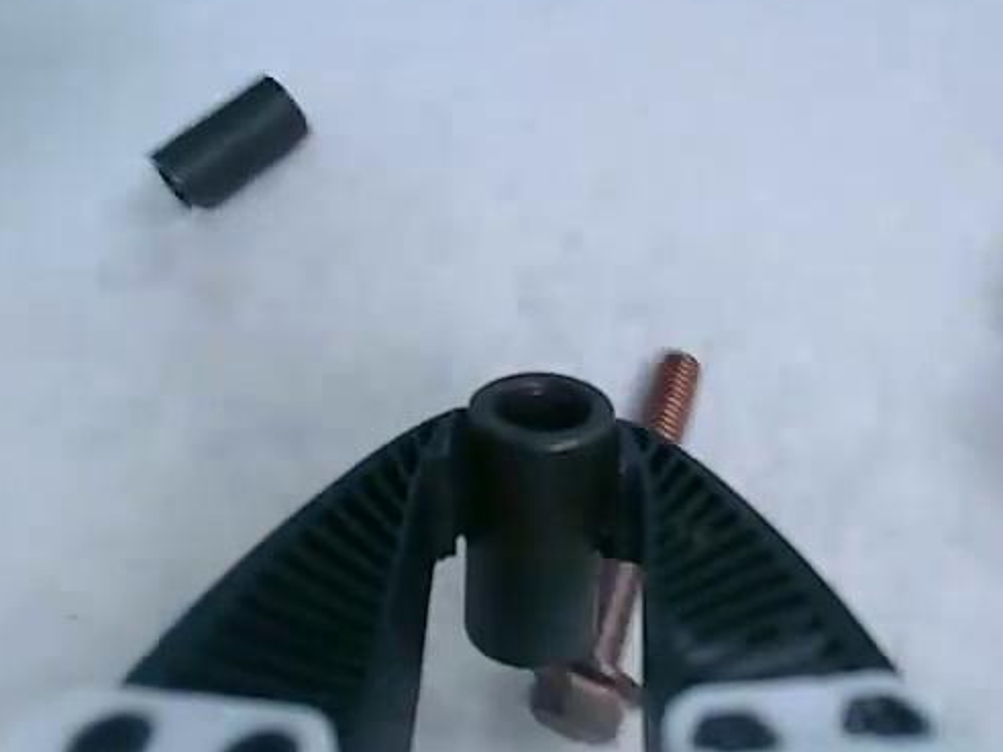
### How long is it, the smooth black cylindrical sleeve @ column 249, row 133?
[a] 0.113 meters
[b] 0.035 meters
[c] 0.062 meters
[b]

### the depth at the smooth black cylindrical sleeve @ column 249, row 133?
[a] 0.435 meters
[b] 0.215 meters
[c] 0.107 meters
[b]

